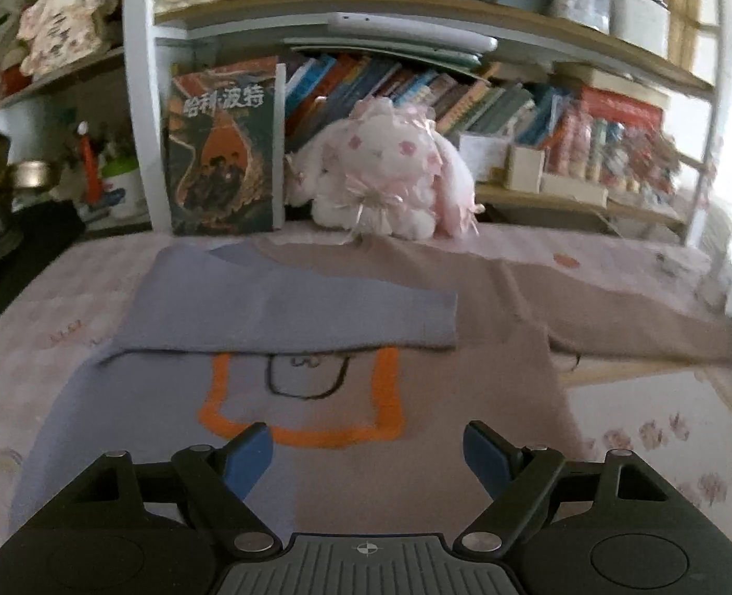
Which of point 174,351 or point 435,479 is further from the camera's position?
point 174,351

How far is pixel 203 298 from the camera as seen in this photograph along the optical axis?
0.345m

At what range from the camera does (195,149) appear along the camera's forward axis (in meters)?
0.459

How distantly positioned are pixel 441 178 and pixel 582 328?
237 mm

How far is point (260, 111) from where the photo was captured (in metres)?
0.428

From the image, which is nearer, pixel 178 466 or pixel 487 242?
pixel 178 466

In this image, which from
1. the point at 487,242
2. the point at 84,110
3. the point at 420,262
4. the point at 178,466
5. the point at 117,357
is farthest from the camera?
the point at 84,110

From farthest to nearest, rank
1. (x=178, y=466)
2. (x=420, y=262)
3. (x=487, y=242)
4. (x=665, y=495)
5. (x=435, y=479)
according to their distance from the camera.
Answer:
(x=487, y=242), (x=420, y=262), (x=435, y=479), (x=178, y=466), (x=665, y=495)

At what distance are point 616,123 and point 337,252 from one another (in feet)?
1.821

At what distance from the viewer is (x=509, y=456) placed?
0.095 metres

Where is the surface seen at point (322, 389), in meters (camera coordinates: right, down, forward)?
(-0.030, 0.063, 0.262)

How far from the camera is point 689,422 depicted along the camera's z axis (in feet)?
0.751

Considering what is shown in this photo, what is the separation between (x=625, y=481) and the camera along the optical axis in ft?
0.240

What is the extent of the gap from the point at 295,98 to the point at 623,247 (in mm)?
550

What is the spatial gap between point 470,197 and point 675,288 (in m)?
0.323

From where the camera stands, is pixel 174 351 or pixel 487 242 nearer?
pixel 174 351

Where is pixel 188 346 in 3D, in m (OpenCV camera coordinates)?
(-0.142, 0.037, 0.286)

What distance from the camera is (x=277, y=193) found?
0.470m

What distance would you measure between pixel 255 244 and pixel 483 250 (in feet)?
0.901

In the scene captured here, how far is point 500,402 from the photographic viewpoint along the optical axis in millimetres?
248

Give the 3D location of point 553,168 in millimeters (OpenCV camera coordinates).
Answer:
(305, -219, 564)

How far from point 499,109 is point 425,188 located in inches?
9.43

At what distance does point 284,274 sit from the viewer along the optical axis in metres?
0.385
